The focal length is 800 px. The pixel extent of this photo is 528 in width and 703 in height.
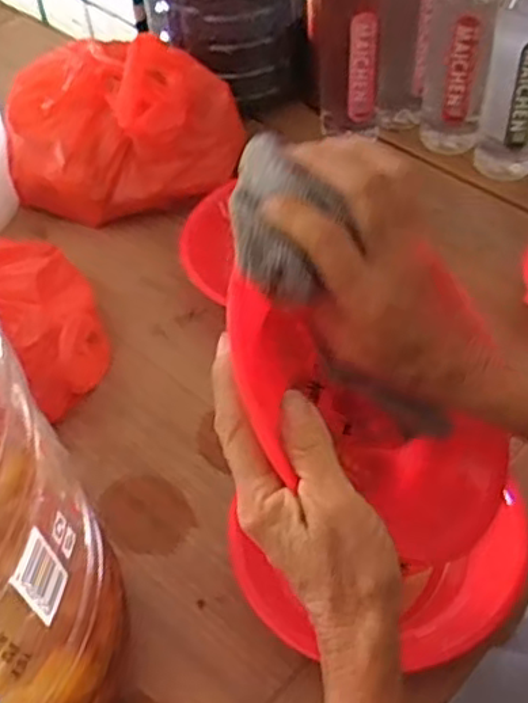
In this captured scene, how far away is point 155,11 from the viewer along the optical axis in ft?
2.675

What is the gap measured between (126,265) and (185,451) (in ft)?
0.710

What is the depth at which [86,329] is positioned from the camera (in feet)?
2.130

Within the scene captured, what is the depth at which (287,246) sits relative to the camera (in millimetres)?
361

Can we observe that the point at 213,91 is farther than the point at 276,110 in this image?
No

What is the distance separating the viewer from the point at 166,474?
593mm

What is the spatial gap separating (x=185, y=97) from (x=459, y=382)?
0.457 m

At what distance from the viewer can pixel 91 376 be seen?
64.2cm

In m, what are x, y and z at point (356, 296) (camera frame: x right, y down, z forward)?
(0.043, -0.025, 0.374)

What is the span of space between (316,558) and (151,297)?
0.429 metres

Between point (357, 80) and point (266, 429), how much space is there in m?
0.527

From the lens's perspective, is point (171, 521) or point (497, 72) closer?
point (171, 521)

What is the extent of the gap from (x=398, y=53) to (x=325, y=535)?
2.056 ft

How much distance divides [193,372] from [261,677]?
25.3 cm

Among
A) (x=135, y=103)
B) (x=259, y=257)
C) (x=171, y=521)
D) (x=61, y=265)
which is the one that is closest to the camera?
(x=259, y=257)

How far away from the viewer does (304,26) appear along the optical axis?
2.675ft

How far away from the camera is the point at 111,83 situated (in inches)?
28.60

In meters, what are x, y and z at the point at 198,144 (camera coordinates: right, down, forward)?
(-0.059, -0.188, 0.750)

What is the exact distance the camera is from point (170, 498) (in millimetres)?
580

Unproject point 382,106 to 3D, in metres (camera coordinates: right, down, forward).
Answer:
(0.128, -0.263, 0.880)

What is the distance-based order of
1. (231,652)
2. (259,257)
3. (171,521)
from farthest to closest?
(171,521), (231,652), (259,257)

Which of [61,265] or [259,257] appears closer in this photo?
[259,257]

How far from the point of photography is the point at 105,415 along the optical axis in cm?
62.7
